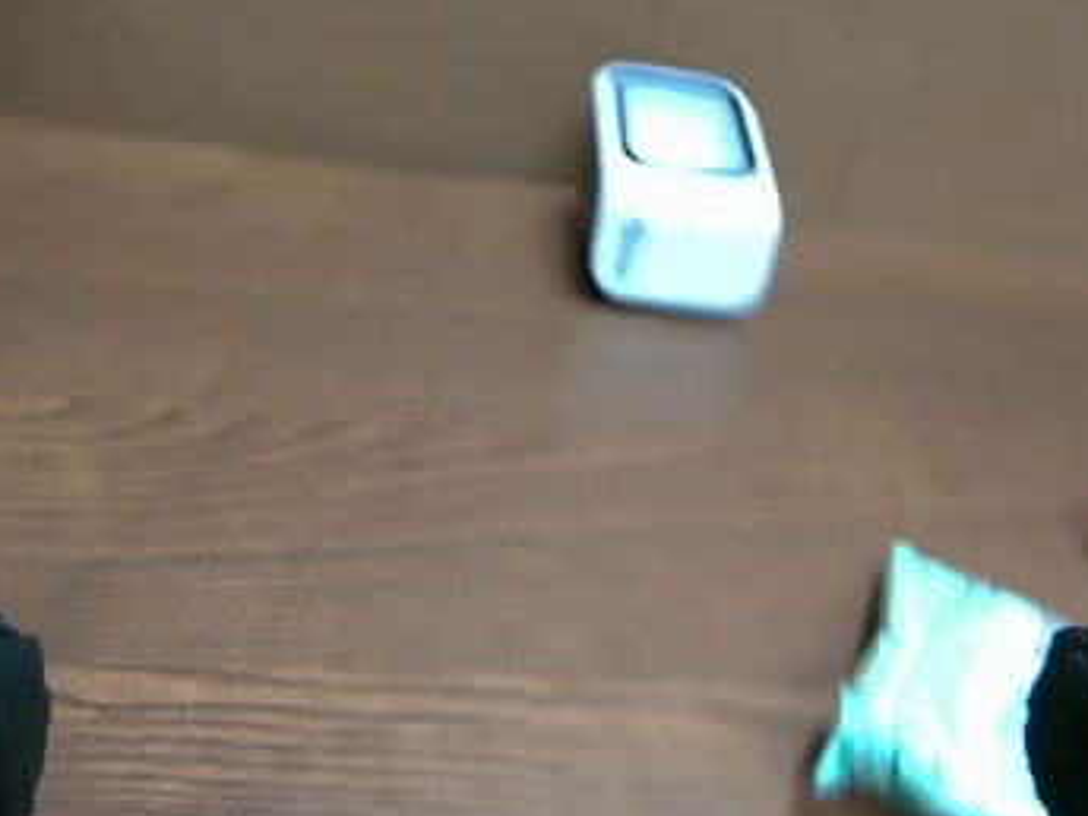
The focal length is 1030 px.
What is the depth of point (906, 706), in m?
0.28
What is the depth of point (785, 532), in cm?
38.5
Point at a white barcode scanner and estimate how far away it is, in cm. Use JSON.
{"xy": [681, 191], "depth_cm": 49.4}
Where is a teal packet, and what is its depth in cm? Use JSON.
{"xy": [940, 706], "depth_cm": 28.3}
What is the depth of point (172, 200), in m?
0.53
